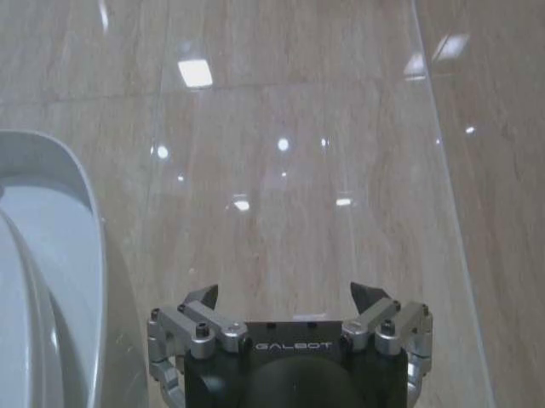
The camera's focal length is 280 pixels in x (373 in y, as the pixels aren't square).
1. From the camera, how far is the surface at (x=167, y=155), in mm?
674 mm
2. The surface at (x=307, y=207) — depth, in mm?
609 mm
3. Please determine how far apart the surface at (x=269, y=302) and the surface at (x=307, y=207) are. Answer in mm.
173 mm
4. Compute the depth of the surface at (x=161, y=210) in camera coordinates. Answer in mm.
632 mm
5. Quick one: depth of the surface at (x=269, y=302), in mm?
562 mm
